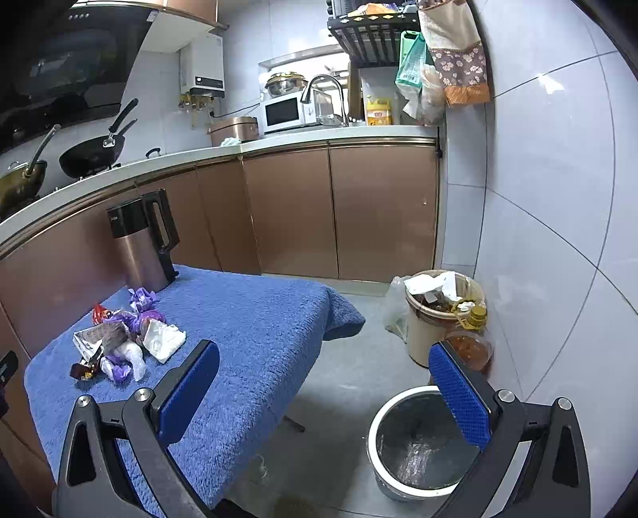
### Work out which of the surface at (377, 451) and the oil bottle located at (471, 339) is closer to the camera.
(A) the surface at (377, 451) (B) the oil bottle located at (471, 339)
(A) the surface at (377, 451)

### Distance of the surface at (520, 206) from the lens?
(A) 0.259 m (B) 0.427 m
(B) 0.427 m

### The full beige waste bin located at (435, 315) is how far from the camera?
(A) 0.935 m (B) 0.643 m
(B) 0.643 m

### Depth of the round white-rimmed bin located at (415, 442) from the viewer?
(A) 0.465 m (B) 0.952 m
(A) 0.465 m

